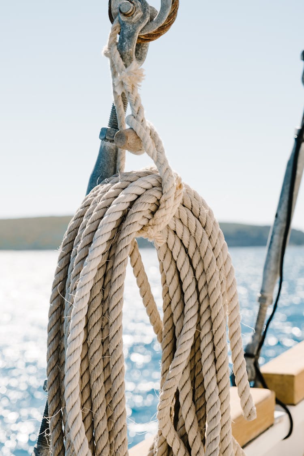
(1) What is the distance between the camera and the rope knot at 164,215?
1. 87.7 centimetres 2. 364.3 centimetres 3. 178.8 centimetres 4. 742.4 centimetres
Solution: 1
